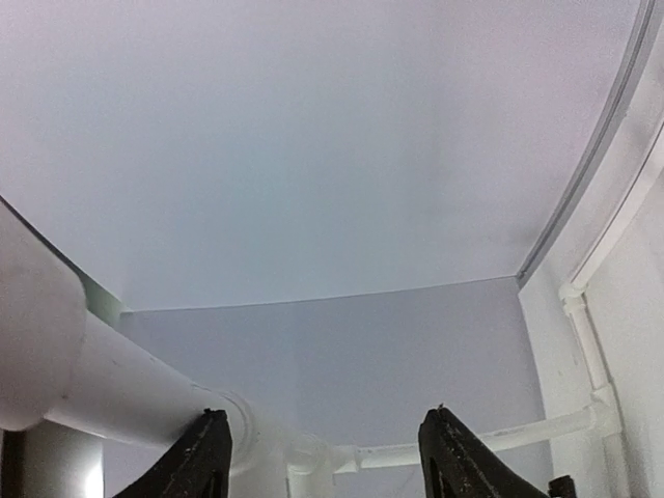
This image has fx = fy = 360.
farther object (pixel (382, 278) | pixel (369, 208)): pixel (382, 278)
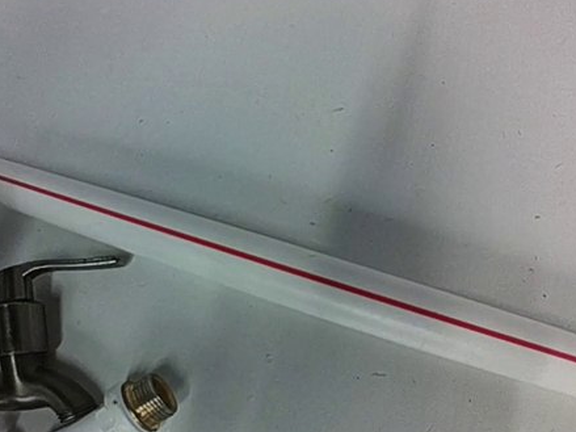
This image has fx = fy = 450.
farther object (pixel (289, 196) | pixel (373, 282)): pixel (289, 196)
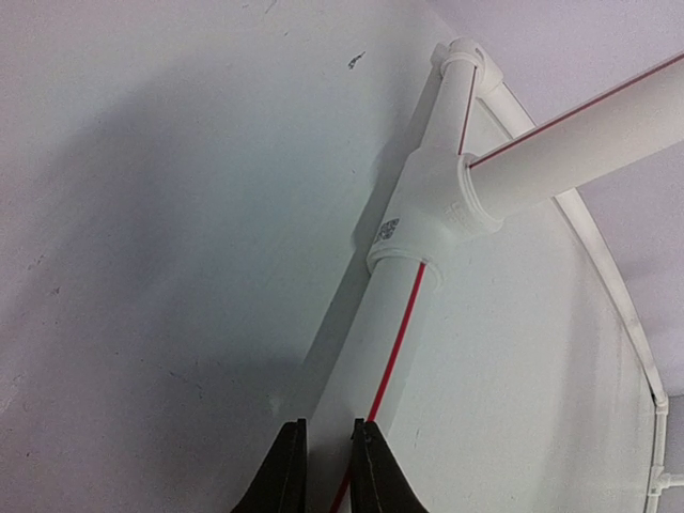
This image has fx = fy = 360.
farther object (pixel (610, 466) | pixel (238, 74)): pixel (610, 466)
